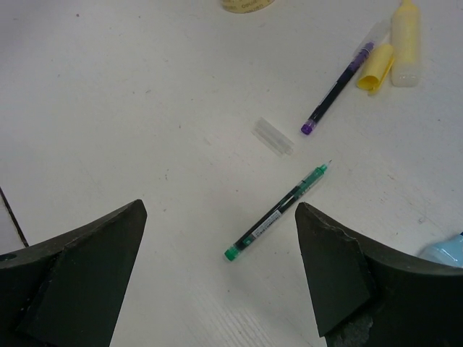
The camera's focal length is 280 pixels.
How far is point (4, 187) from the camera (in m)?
0.328
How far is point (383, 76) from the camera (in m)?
0.251
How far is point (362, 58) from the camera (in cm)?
27.2
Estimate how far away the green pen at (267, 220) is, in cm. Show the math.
Real size: about 12.4 cm
Edge pixels: (227, 258), (330, 161)
Size in pixels = sqrt((330 - 227)^2 + (258 - 161)^2) = 141 px
Distance = focal length * real size / size in pixels = 280 * 12.4 / 141 = 24.6 cm
